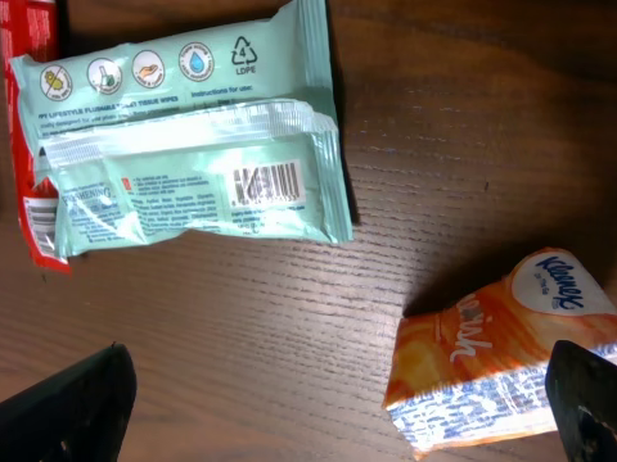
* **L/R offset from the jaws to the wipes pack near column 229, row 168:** left 4 centimeters
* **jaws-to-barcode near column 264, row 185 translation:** left 3 centimeters, up 2 centimeters, forward 7 centimeters
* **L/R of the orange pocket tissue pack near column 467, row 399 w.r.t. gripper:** right
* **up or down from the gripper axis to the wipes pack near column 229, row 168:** up
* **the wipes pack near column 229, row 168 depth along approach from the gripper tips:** 8 centimeters
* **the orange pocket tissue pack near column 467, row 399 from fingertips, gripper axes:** right 4 centimeters, down 2 centimeters, forward 2 centimeters
